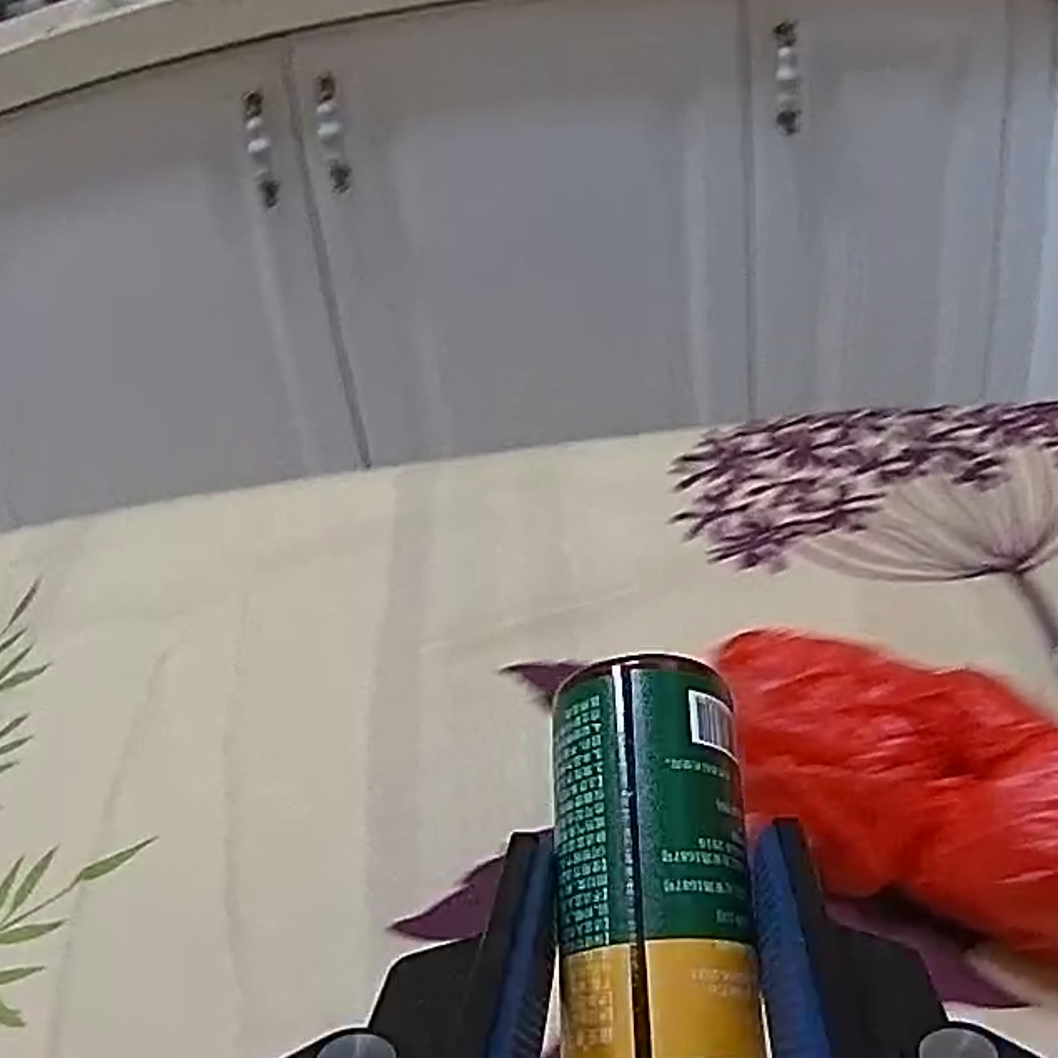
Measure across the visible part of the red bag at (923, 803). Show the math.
True span ≈ 4.4 cm
Edge pixels: (897, 889), (966, 670)
Span in the image = sqrt((966 - 897)^2 + (889 - 670)^2) = 230 px
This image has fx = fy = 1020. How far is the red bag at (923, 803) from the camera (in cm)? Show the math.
Distance from the camera = focal length * true span / span in the image = 1020 * 4.4 / 230 = 19.5 cm
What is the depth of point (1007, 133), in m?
0.98
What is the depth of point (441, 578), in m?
0.29
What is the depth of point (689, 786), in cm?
11.5
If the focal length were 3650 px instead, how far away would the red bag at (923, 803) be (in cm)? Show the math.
Distance from the camera = focal length * true span / span in the image = 3650 * 4.4 / 230 = 69.8 cm
